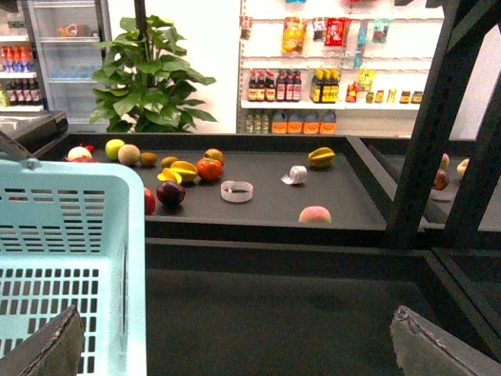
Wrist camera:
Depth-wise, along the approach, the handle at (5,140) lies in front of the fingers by 28.7 cm.
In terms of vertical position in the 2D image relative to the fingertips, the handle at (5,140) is further up.
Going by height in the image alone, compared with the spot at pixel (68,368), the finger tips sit higher.
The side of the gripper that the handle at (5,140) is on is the left.
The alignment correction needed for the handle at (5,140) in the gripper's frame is 19.7 cm to the left and 3.9 cm down.
